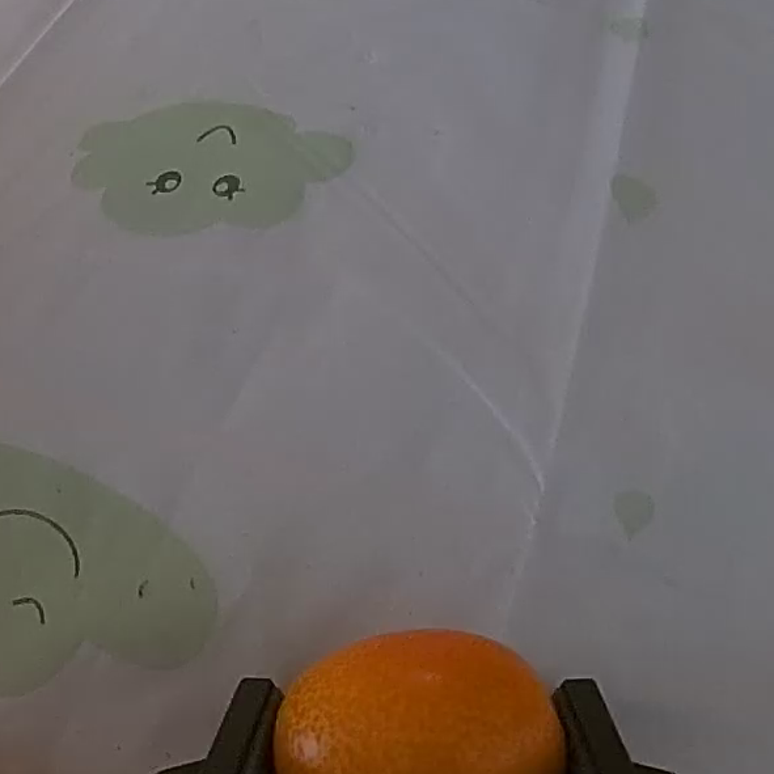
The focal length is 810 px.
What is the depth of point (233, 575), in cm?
13.3
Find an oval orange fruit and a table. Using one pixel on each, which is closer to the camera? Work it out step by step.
Oval orange fruit: pixel (421, 748), depth: about 9.5 cm
Table: pixel (565, 307), depth: about 15.2 cm
Comparison: 9.5 < 15.2
Closer to the camera: oval orange fruit
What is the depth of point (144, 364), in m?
0.149
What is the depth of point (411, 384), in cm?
14.6
